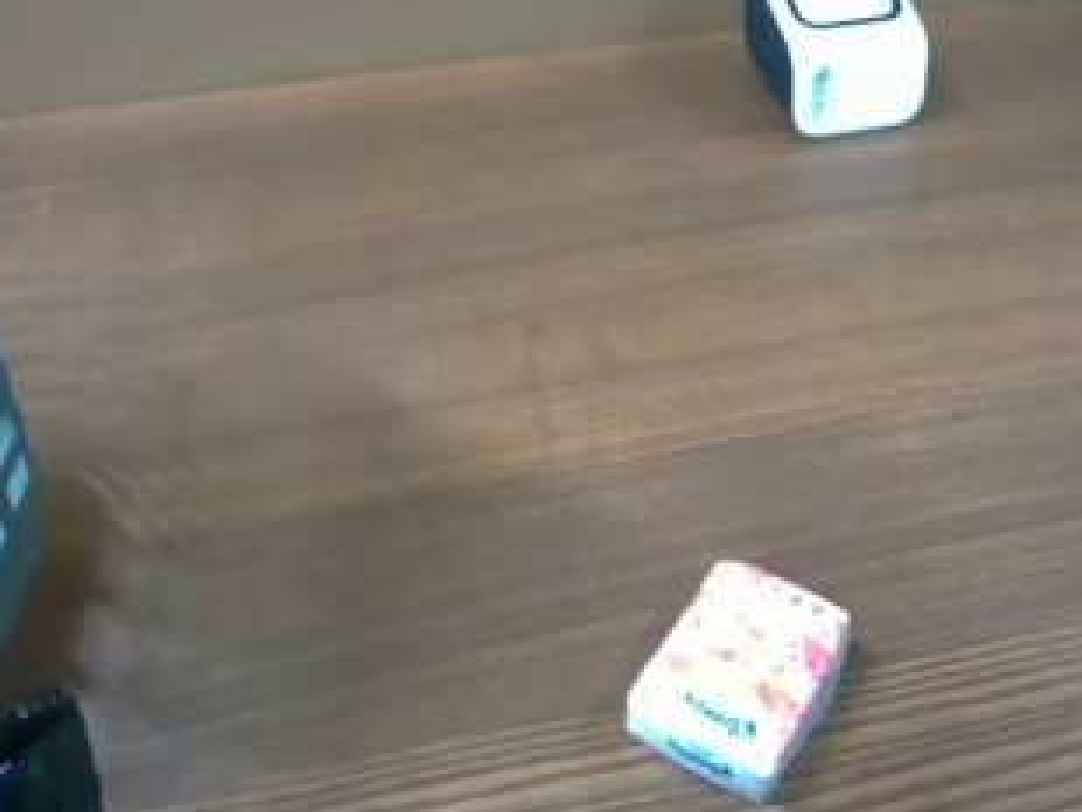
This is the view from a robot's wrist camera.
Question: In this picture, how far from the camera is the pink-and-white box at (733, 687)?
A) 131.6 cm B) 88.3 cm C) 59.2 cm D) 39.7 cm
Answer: D

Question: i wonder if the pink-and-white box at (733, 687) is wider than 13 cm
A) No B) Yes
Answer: A

